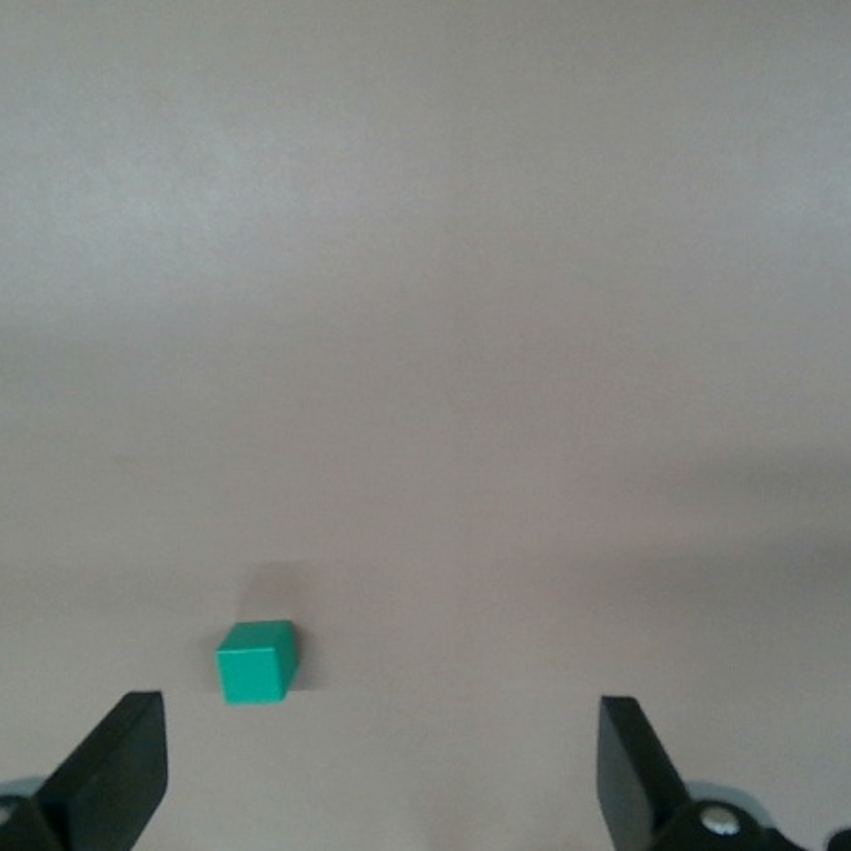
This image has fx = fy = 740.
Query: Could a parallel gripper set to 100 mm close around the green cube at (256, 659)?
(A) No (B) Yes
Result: (B) Yes
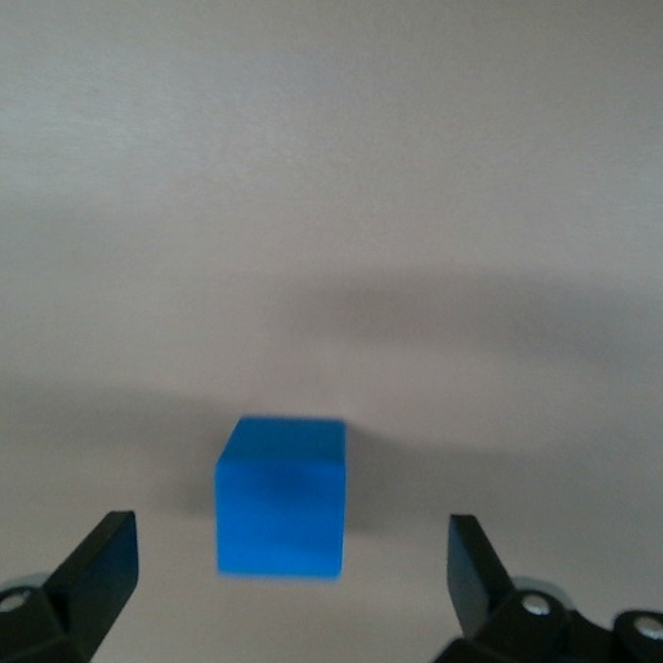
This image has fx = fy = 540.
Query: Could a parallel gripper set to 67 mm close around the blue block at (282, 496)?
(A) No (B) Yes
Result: (B) Yes
